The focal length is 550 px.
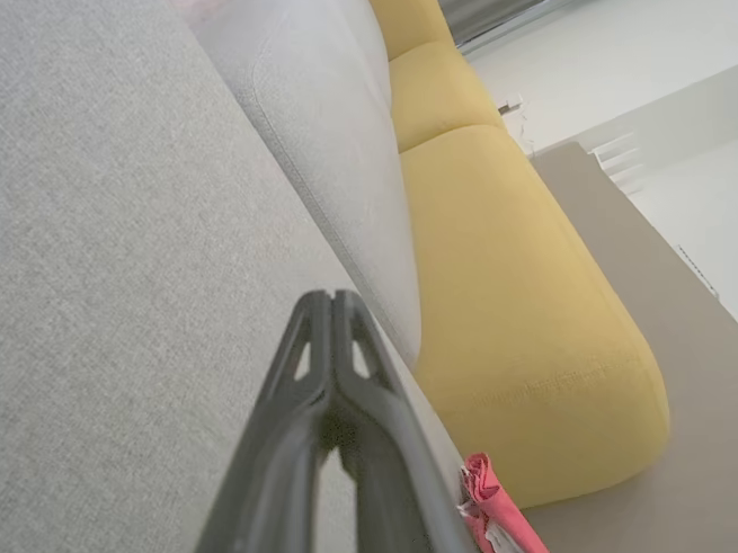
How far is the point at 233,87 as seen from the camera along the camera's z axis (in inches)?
25.29

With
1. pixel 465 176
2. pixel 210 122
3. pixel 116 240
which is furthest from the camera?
pixel 465 176

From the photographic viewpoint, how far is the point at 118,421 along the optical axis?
217 mm

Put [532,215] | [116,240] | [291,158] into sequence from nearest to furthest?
[116,240] < [291,158] < [532,215]

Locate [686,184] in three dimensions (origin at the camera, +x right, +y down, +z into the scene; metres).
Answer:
(1.086, -0.319, 1.935)

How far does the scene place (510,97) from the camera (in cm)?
246.7

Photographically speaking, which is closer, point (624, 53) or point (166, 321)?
point (166, 321)

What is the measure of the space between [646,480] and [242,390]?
907 millimetres

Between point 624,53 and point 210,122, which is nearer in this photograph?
point 210,122

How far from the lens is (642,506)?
953mm

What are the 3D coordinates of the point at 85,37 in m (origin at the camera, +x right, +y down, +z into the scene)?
(-0.156, -0.131, 0.278)

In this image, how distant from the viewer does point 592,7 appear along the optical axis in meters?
2.945

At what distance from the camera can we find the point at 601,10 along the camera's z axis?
2857mm

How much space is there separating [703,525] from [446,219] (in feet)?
2.413

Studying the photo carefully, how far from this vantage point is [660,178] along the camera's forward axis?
2.030 meters

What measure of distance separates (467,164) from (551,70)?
1.339 metres

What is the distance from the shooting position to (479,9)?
3.476 meters

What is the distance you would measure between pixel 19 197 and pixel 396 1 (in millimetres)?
2723

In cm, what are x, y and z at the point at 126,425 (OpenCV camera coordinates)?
(-9.7, 6.0, 22.0)

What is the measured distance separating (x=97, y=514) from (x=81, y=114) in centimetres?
17.8

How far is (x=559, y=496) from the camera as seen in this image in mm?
978

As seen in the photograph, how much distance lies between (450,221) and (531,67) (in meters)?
1.744

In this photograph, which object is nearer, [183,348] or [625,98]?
[183,348]
